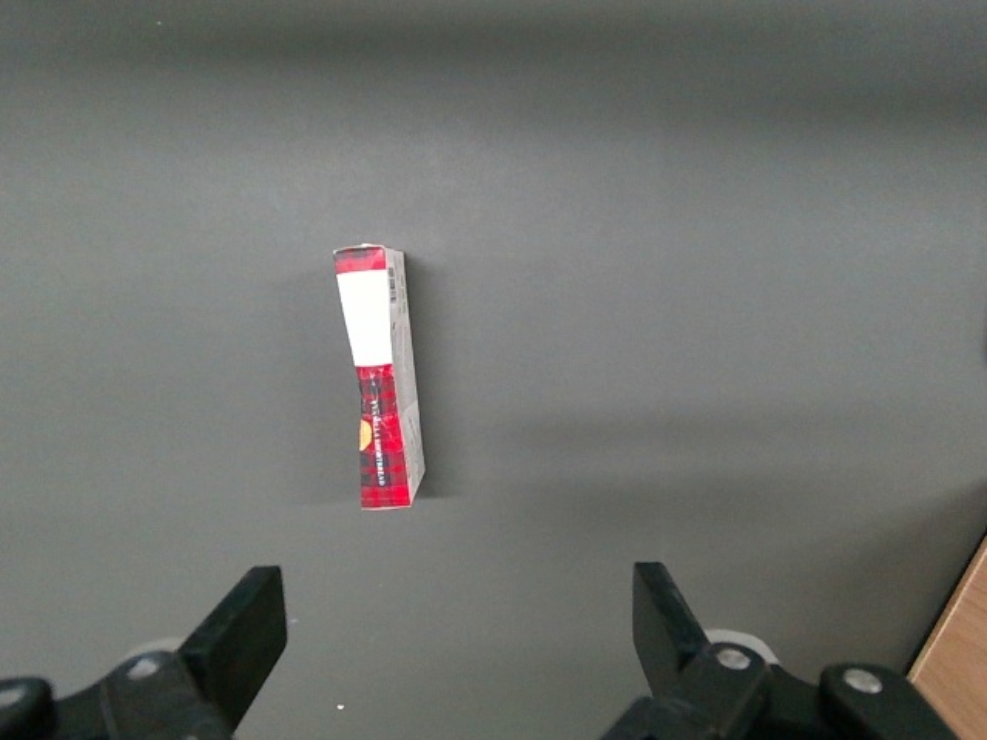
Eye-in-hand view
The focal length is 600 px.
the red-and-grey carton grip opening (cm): 5.1
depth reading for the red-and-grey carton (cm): 46.5
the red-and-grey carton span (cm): 21.5
